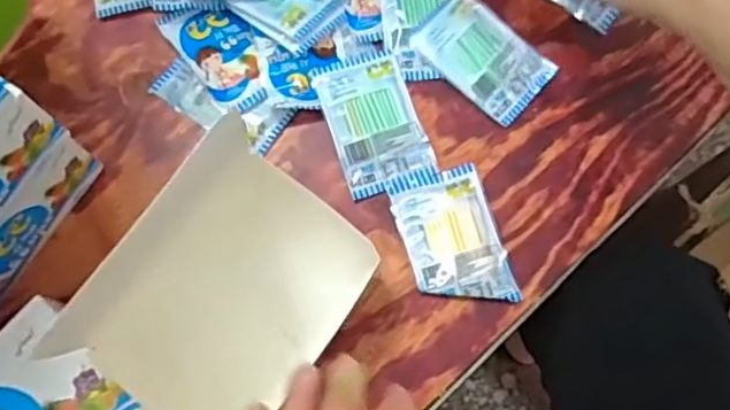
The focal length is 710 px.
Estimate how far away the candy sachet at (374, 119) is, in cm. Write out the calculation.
Edges: (332, 65), (379, 194)
Actual size ≈ 10.0 cm
Apparent size = √((379 - 332)² + (194 - 65)²) = 137 px
Distance from the camera = focal length · actual size / apparent size = 710 · 10.0 / 137 = 51.8 cm
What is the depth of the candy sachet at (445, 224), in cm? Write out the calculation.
Edges: (427, 168), (473, 298)
Actual size ≈ 9.7 cm
Apparent size = √((473 - 427)² + (298 - 168)²) = 138 px
Distance from the camera = focal length · actual size / apparent size = 710 · 9.7 / 138 = 49.9 cm
